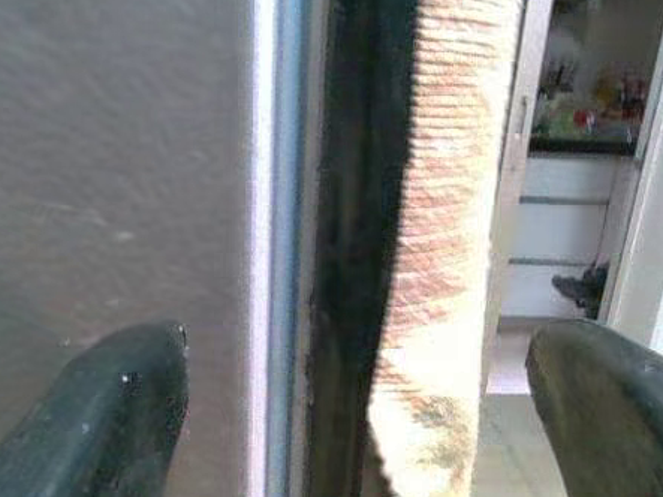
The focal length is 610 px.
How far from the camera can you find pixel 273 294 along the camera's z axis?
103mm

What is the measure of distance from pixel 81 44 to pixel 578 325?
0.087 metres

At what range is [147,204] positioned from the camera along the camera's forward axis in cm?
10.3

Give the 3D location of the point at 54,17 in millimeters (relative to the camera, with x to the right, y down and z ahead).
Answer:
(-40, -34, 89)

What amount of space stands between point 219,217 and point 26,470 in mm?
56

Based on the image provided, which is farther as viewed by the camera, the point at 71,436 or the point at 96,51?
the point at 96,51

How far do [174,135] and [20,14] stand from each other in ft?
0.091

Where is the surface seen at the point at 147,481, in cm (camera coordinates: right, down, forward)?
(-2.5, 3.2, 8.1)

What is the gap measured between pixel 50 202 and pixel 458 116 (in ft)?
0.216

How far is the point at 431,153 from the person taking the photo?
0.089 metres

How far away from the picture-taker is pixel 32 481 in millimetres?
58

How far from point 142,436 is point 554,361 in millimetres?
64

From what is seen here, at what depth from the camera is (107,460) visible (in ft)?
0.212

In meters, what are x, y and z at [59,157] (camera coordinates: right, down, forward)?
(-0.043, -0.014, 0.095)

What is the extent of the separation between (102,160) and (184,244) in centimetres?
2.0

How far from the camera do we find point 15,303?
0.102 meters

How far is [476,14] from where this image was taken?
8.9cm

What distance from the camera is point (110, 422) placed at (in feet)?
0.219

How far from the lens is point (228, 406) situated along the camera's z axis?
12.1 centimetres

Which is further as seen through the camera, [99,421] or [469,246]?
[469,246]

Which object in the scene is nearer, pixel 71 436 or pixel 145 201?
pixel 71 436
